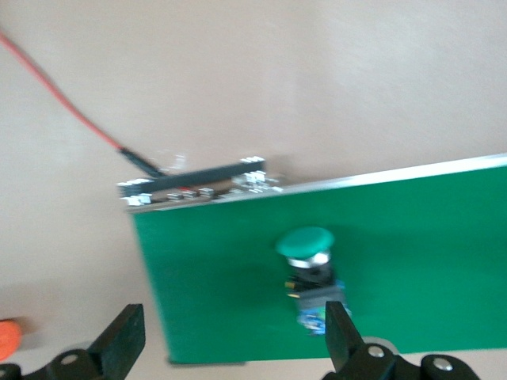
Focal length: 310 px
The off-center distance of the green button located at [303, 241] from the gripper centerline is 1.8 in right.
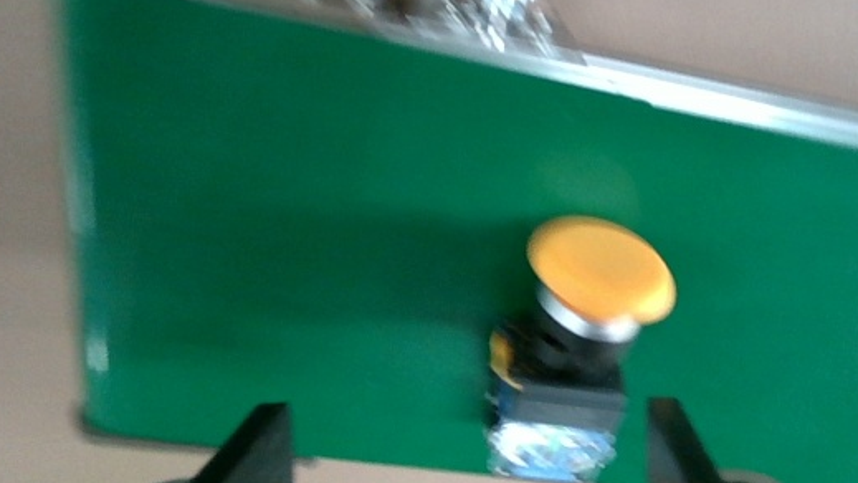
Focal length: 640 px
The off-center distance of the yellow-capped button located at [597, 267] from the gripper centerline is 1.4 in right.
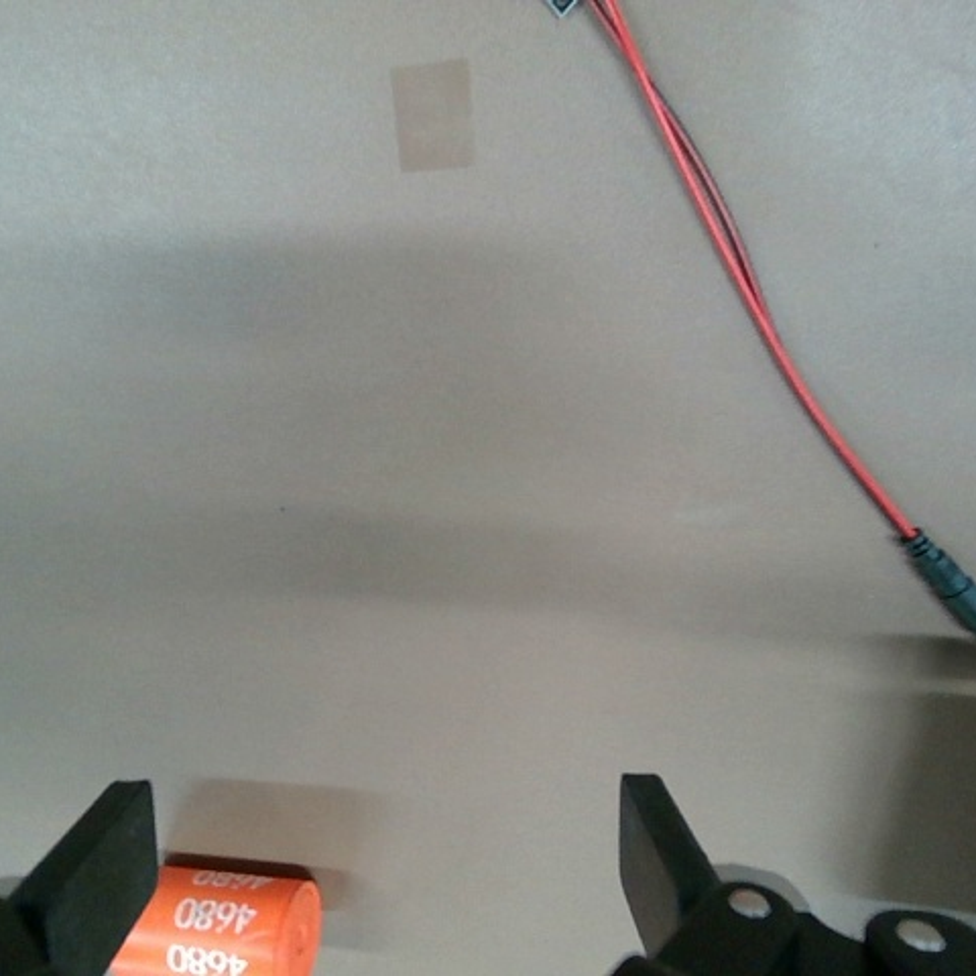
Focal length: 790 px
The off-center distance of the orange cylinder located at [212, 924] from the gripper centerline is 3.4 in left.
